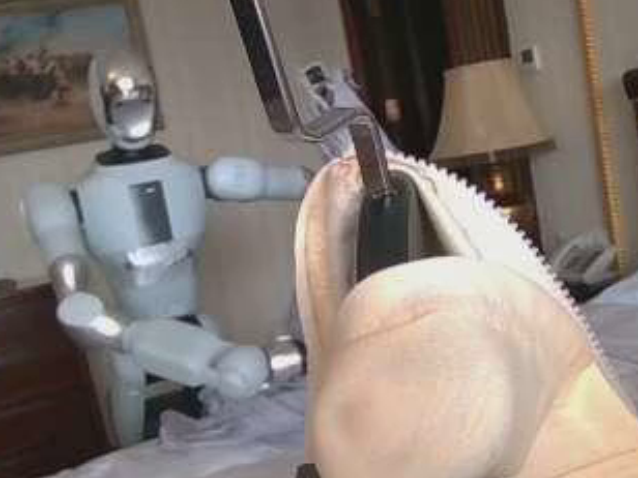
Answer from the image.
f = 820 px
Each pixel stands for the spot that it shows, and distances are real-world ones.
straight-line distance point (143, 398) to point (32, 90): 186.9 centimeters
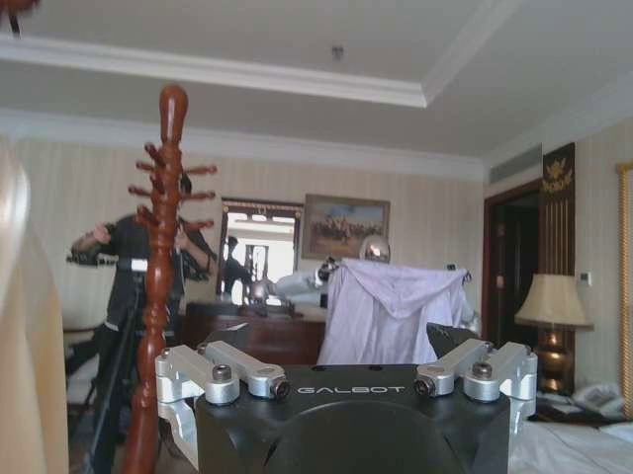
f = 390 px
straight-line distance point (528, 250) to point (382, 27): 246.8 centimeters
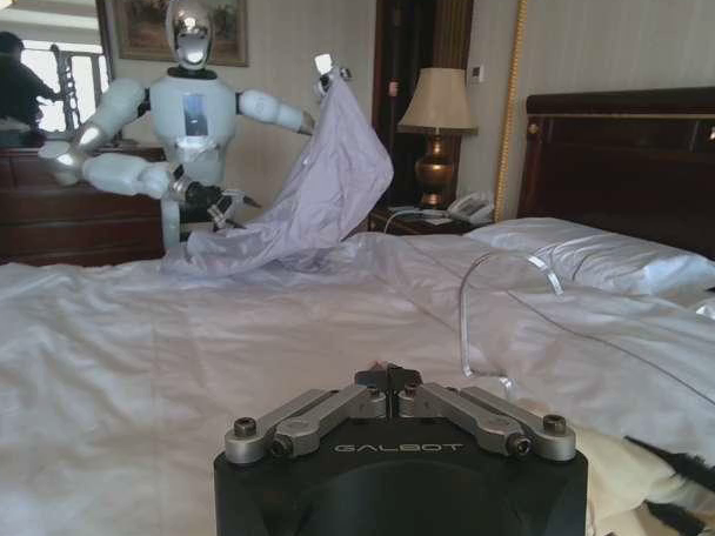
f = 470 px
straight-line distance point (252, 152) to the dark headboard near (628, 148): 249.5 centimeters
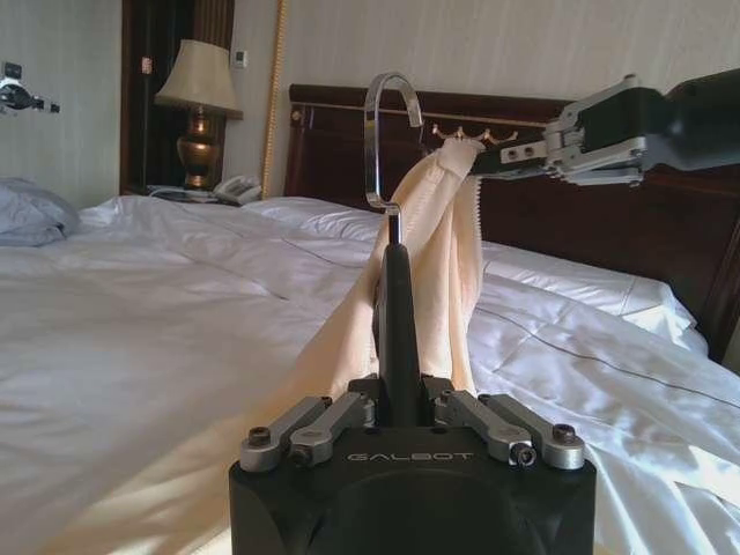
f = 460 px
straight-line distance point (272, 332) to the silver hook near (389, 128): 144.6 centimeters
